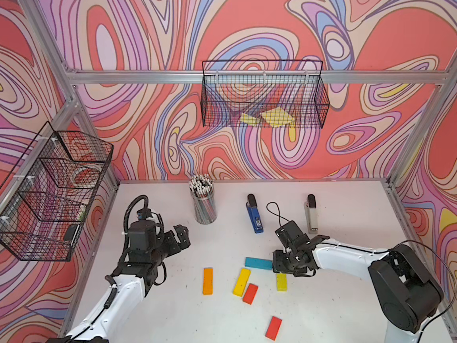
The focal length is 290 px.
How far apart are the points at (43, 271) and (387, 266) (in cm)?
88.6
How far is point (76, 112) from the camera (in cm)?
94.9
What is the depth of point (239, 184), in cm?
127.2
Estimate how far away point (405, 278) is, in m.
0.563
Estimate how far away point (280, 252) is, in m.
0.880
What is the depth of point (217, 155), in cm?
117.1
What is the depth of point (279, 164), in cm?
120.9
